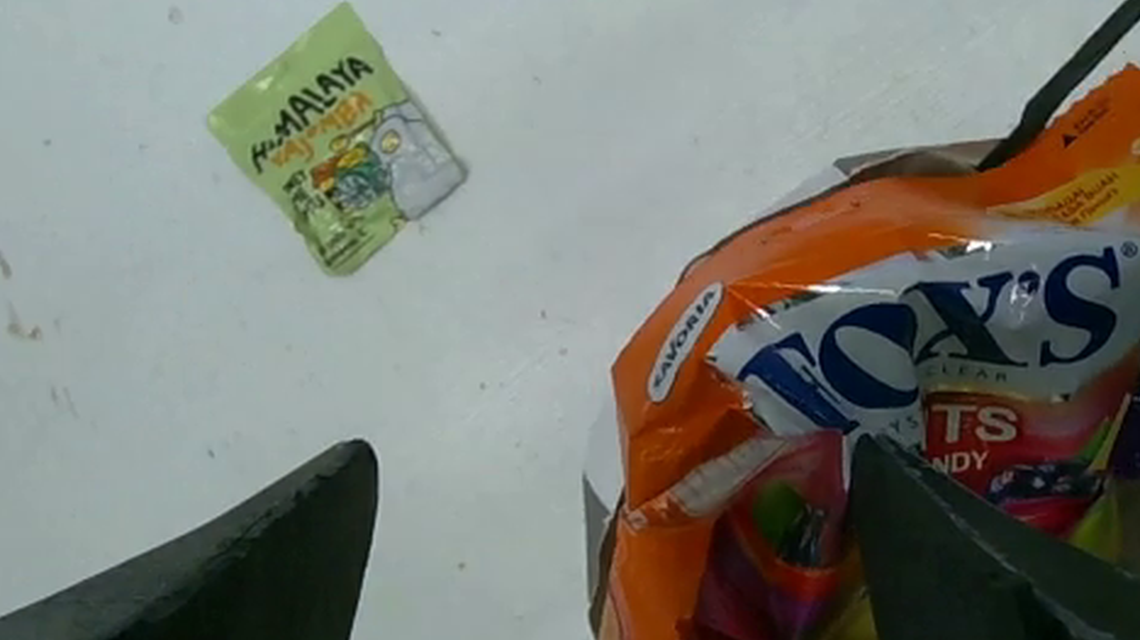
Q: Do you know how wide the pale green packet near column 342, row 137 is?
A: About 0.083 m across.
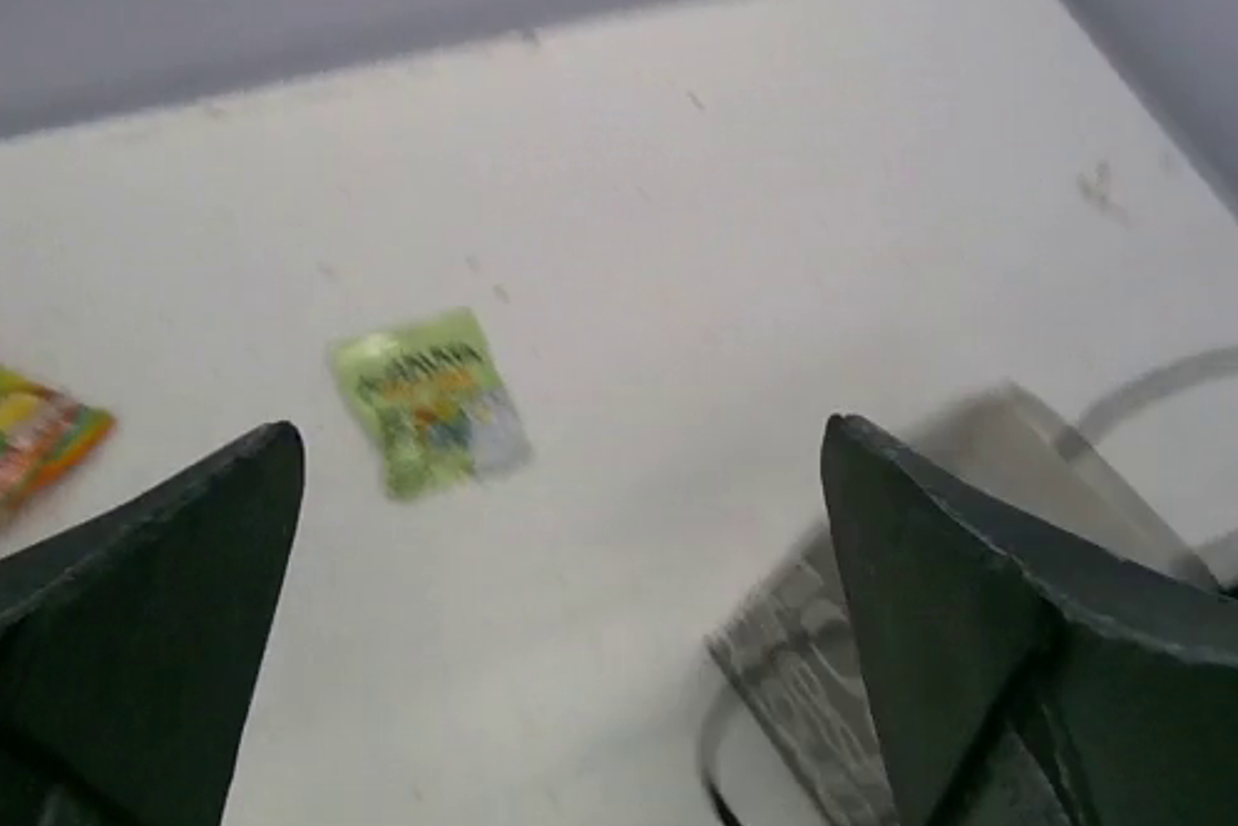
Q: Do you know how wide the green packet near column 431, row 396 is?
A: About 0.081 m across.
